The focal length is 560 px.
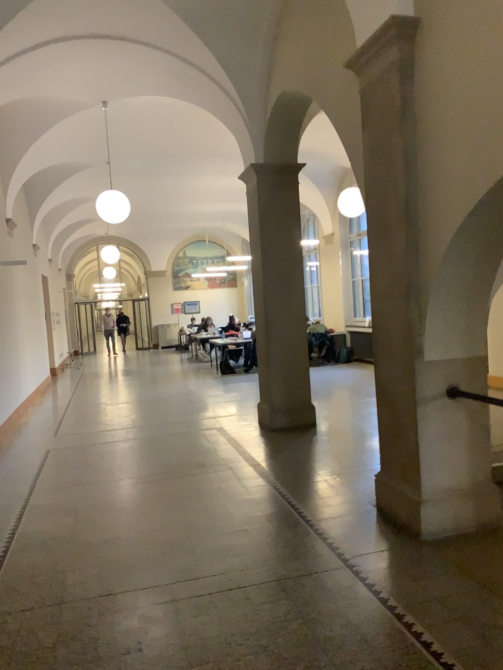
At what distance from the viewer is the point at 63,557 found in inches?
142

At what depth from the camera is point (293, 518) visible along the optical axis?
4039mm

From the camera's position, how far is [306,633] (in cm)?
266

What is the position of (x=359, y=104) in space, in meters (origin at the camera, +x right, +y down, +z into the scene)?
(0.80, -1.64, 4.10)

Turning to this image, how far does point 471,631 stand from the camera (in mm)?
2580

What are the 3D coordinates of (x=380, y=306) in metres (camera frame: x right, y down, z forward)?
(0.94, -0.16, 4.05)

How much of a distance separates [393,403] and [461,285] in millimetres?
961

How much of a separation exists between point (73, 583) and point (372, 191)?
3.18 m

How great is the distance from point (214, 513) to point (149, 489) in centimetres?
85

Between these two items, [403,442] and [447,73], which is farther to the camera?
[403,442]

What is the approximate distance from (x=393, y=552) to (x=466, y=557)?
1.39 ft

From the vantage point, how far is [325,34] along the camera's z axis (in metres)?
4.63

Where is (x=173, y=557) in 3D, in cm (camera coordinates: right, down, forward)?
(-49, 145, 351)

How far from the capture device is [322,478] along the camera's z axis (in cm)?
482

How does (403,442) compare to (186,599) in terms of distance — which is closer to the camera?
(186,599)

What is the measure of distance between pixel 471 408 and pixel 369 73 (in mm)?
2343

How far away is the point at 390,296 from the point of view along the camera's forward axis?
3.86 m

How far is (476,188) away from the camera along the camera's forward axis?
9.88 feet

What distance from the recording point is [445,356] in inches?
143

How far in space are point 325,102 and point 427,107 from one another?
1551mm
